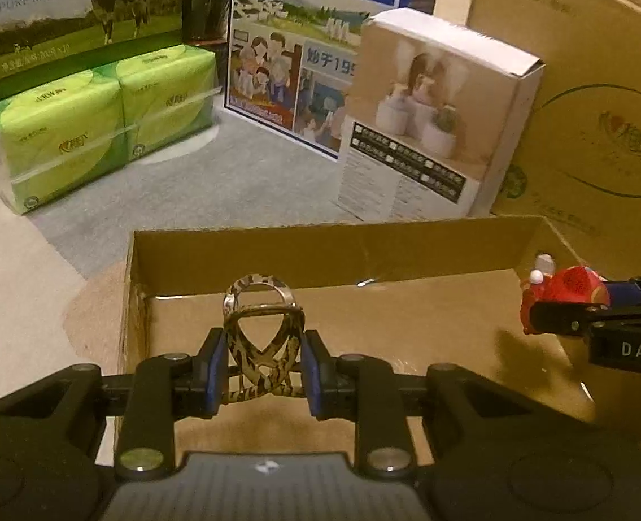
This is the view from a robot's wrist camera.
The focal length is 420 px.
The depth of the cardboard tray at (334, 246) is 29.0 centimetres.
The distance separating point (322, 239) and the cardboard tray at (334, 246) is roughly 1.2 centimetres.
From the lens, point (322, 239) is about 28.2 centimetres away.
Measured point to point, point (160, 211) and point (351, 1) are 27.3 centimetres apart.
Between point (566, 389) and point (160, 211), the object deeper in the scene is point (160, 211).
